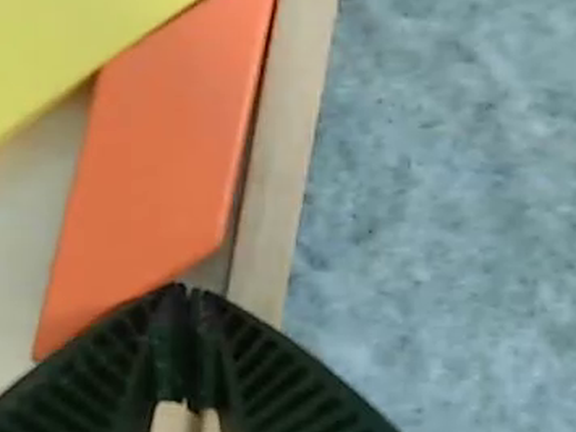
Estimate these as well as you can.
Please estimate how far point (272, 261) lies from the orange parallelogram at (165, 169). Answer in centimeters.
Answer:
2.3 cm
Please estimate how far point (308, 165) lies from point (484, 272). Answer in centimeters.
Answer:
3.8 cm
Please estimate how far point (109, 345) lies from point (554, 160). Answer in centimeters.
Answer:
8.2 cm
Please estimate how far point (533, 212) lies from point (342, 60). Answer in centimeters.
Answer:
4.3 cm
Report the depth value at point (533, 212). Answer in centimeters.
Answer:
13.2 cm
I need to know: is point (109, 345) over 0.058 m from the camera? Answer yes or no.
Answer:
Yes
